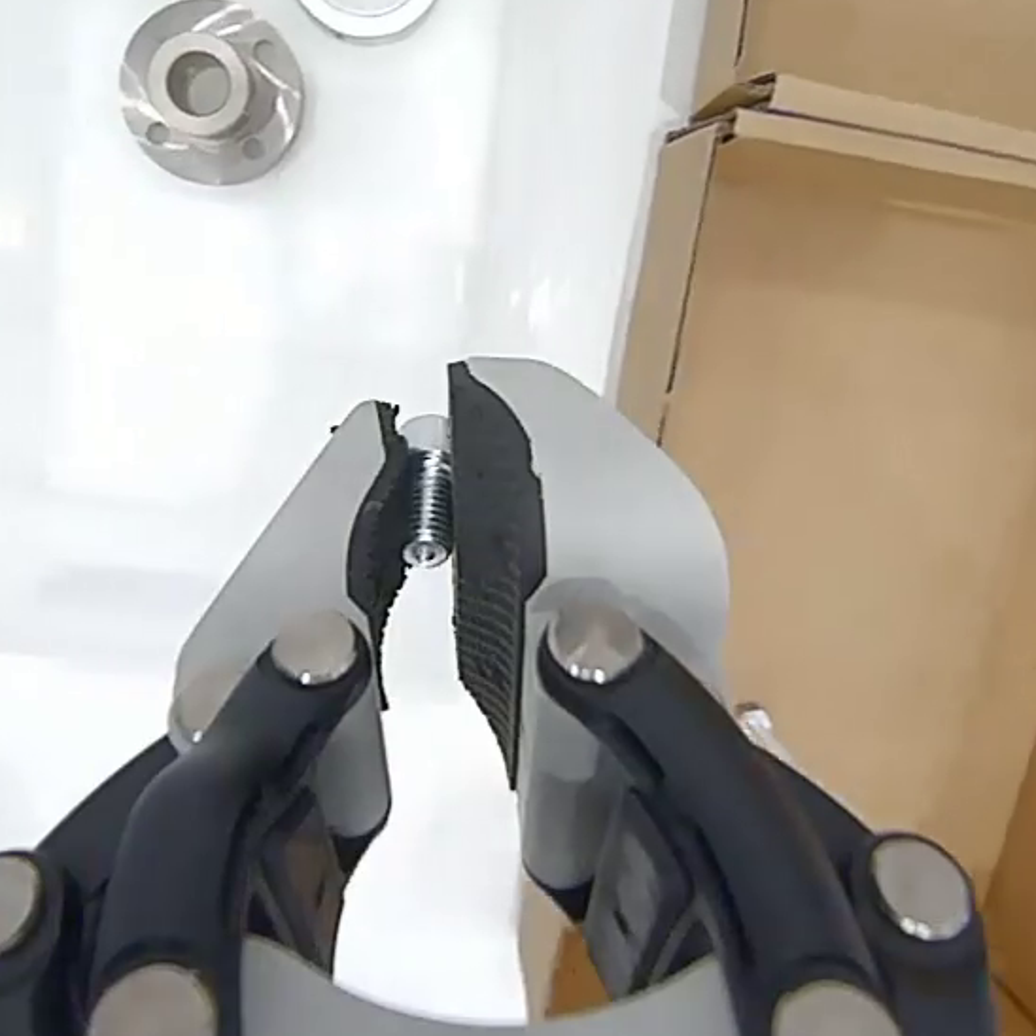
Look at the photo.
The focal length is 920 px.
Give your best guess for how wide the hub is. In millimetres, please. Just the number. 58
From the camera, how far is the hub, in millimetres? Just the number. 278
